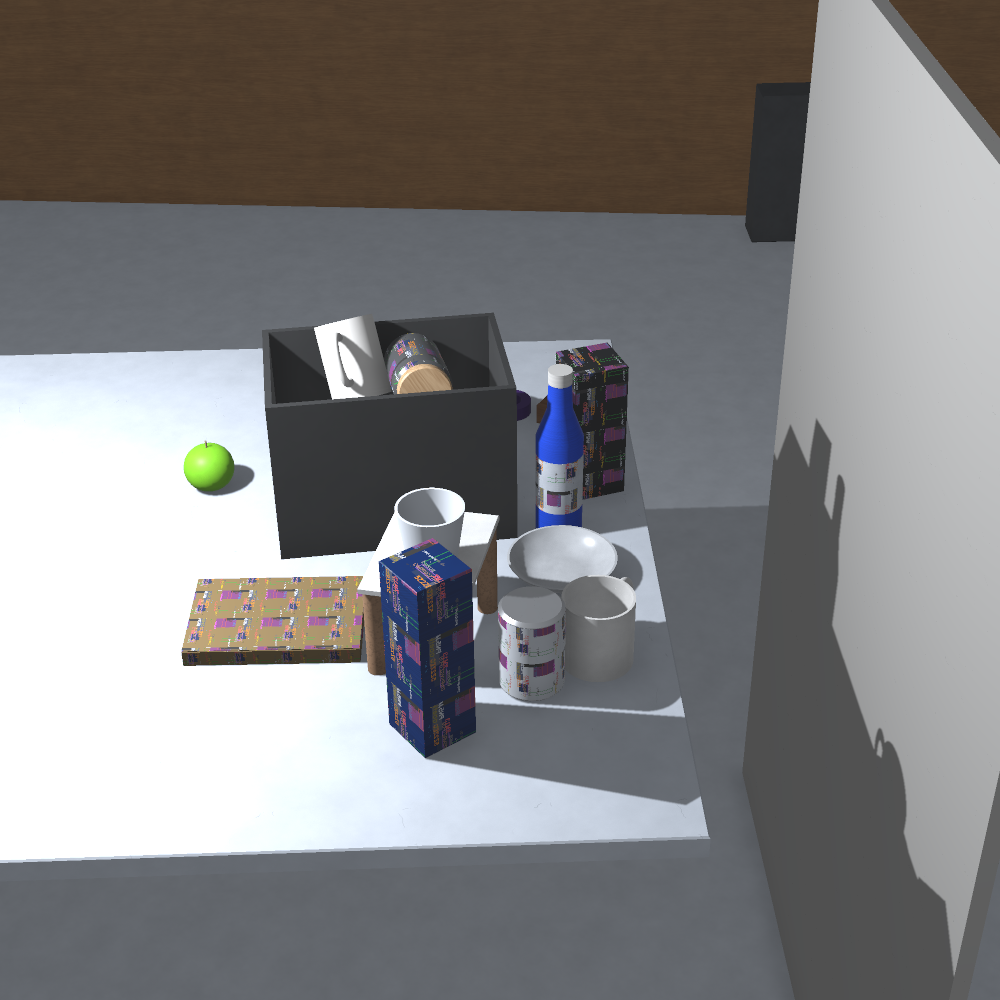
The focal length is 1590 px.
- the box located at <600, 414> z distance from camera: 2.04 meters.
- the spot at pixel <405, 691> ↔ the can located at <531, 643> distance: 0.15 meters.
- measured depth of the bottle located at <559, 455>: 1.96 meters.
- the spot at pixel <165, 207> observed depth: 5.26 meters.
